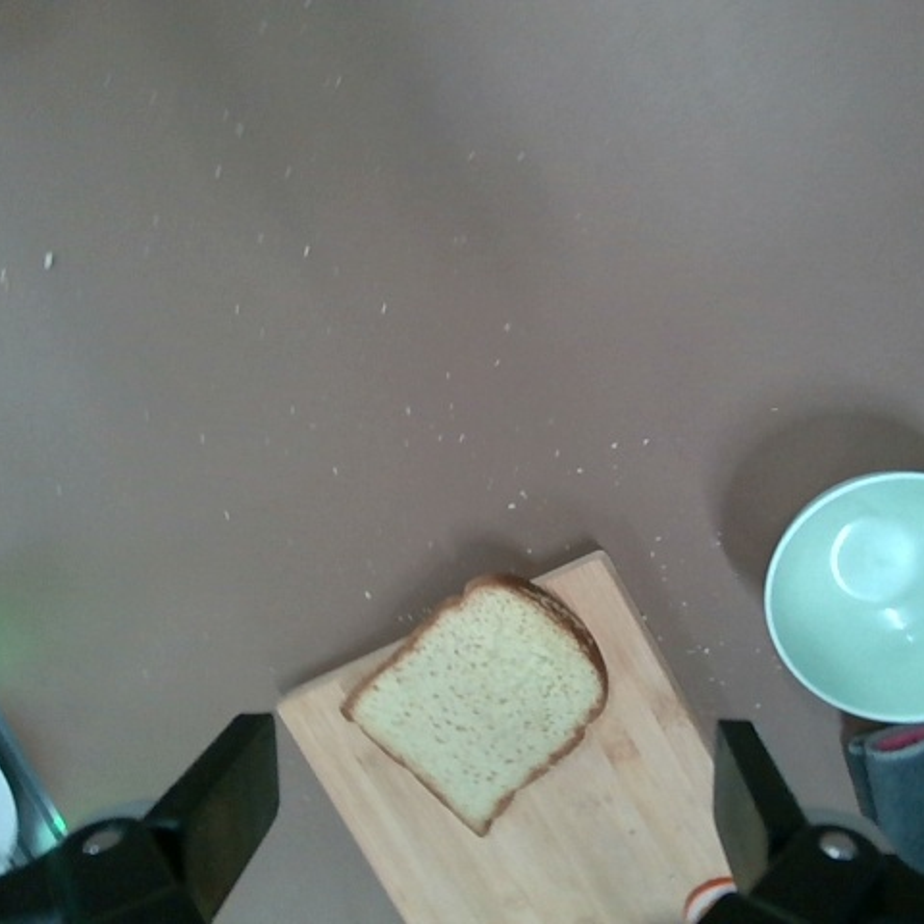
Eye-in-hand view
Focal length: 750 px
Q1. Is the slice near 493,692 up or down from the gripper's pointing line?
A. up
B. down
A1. B

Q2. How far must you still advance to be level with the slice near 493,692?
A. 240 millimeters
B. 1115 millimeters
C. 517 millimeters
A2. A

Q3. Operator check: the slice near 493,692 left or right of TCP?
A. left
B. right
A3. A

